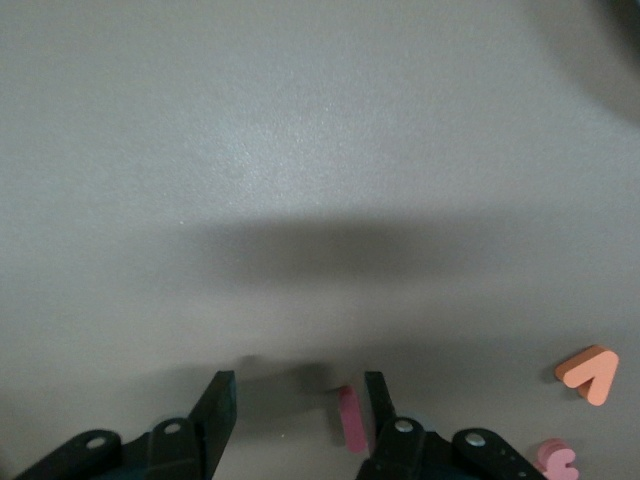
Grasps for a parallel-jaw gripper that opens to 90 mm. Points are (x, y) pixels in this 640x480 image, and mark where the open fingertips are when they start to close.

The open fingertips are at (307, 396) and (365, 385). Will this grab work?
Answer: No

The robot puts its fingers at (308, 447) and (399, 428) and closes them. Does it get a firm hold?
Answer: Yes

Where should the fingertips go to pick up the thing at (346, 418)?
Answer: [[317, 423], [382, 414]]

